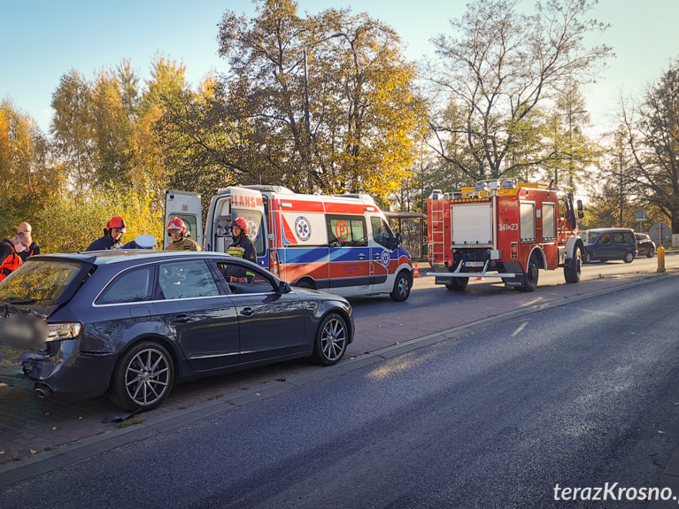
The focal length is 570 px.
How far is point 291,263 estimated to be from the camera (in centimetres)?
1124

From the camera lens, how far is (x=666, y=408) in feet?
18.0

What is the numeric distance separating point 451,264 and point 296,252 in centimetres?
639

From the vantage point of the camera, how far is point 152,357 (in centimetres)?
532

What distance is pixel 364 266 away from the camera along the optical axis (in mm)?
12975

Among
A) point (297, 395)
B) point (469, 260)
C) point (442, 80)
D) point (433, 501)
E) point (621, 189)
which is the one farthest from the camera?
point (621, 189)

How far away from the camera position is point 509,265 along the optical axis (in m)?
15.4

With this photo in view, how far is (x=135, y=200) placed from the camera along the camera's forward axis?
912 inches

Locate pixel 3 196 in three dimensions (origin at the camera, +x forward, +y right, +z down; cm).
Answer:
(3254, -1936, -332)

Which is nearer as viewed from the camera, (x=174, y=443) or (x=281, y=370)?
(x=174, y=443)

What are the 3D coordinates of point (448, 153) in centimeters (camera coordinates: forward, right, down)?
(3832, 722, -670)

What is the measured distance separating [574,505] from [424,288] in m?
14.6

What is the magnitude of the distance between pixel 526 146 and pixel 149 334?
3425 cm

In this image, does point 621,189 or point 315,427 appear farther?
point 621,189

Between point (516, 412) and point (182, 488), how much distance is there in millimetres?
3109

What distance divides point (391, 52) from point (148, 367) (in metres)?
20.3

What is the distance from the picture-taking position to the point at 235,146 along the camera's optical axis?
75.8ft

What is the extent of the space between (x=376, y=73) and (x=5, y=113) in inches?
997

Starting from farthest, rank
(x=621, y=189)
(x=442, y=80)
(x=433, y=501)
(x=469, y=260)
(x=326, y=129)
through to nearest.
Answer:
1. (x=621, y=189)
2. (x=442, y=80)
3. (x=326, y=129)
4. (x=469, y=260)
5. (x=433, y=501)

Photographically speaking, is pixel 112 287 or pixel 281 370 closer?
pixel 112 287

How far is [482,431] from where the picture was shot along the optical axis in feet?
15.8

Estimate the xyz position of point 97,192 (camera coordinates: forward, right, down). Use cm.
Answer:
(2490, -1062, -272)

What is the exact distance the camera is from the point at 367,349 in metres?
8.25
